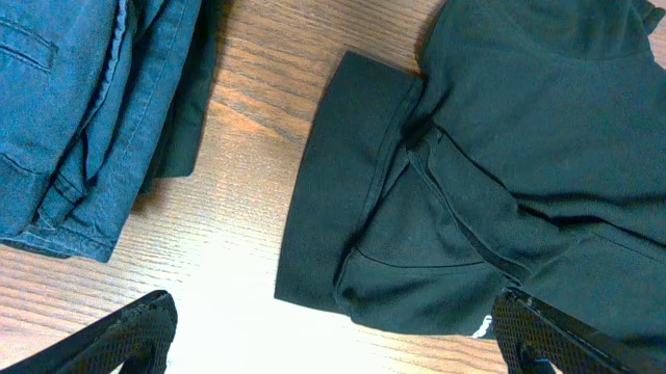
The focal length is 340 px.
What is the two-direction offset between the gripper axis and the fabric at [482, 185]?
right by 0.130 m, down by 0.059 m
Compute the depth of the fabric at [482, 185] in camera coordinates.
0.300 m
